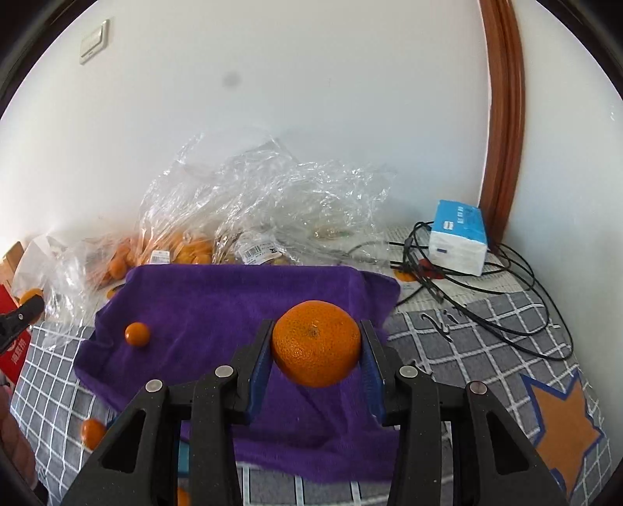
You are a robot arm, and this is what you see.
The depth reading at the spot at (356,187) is 28.5 centimeters.
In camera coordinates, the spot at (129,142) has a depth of 31.0 centimeters.
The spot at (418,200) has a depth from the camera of 41.8 centimeters.
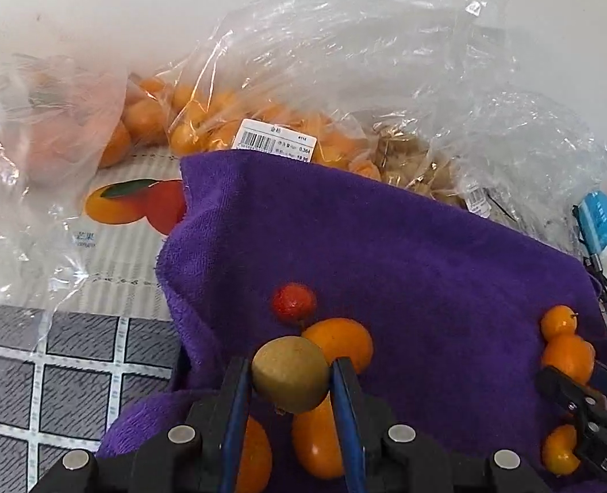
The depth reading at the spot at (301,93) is 26.0 centimeters.
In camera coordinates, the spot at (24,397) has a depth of 11.7 centimeters.
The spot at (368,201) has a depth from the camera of 23.0 centimeters.
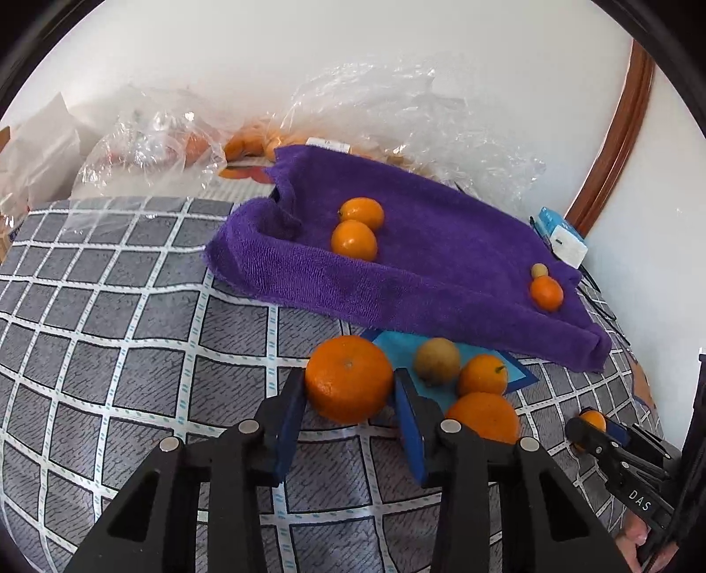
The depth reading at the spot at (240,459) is 6.1 centimeters.
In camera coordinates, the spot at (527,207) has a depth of 48.6 centimeters.
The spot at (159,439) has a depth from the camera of 8.6 centimeters.
